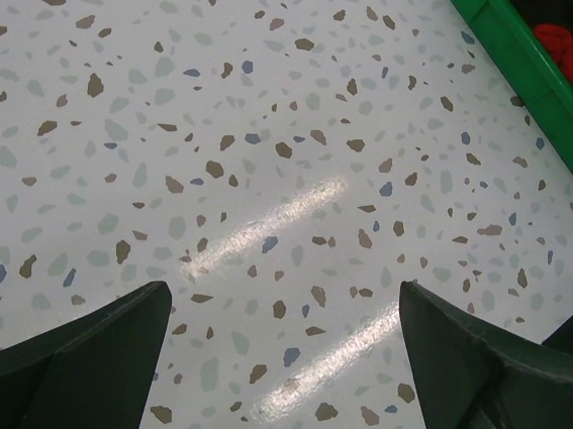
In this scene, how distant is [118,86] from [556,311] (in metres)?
0.500

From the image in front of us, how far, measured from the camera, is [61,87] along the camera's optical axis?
0.375 meters

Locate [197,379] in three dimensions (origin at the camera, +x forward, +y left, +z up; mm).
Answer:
(328, 74, -138)

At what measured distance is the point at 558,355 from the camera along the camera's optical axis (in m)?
0.078

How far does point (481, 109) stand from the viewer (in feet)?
1.479

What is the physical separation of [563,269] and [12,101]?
22.63 inches

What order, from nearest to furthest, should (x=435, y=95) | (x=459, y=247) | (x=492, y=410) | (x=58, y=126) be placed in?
1. (x=492, y=410)
2. (x=58, y=126)
3. (x=459, y=247)
4. (x=435, y=95)

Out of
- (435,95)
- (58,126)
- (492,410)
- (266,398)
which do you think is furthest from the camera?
(435,95)

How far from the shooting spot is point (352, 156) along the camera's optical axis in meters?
0.406

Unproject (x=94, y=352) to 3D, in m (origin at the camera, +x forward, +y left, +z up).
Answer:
(0.094, 0.046, -0.033)

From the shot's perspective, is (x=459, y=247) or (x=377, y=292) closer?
(x=377, y=292)

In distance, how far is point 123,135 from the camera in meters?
0.373

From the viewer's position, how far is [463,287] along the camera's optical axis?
38.8cm

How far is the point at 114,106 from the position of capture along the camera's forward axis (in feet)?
1.243

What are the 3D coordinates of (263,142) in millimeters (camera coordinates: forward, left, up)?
(394, 23, 71)

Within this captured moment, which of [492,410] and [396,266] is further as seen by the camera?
[396,266]

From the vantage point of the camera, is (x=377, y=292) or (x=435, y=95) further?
(x=435, y=95)

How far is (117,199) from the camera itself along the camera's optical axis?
1.170ft

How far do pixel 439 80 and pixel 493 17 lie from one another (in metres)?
0.092

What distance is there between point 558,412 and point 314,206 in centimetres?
33.3

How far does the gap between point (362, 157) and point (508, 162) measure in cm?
17.8

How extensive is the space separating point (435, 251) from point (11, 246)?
1.258ft

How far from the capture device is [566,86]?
0.399 m
